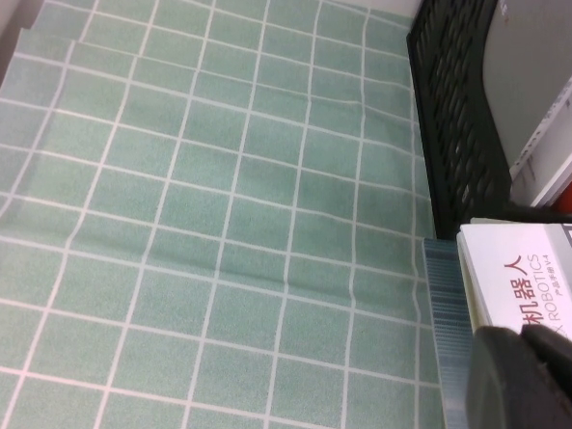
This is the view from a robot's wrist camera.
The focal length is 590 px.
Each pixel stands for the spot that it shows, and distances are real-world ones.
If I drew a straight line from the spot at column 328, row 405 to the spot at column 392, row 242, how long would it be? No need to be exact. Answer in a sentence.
The distance separating the spot at column 328, row 405 and the spot at column 392, row 242 is roughly 5 in.
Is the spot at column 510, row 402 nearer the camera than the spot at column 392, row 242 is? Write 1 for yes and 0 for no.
1
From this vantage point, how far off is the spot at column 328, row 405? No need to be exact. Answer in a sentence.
The distance between the lens and the spot at column 328, row 405 is 15 in.
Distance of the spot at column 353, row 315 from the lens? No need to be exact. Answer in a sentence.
The picture puts the spot at column 353, row 315 at a depth of 16 in.
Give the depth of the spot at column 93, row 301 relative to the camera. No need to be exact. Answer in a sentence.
Seen from the camera, the spot at column 93, row 301 lies at a depth of 15 in.
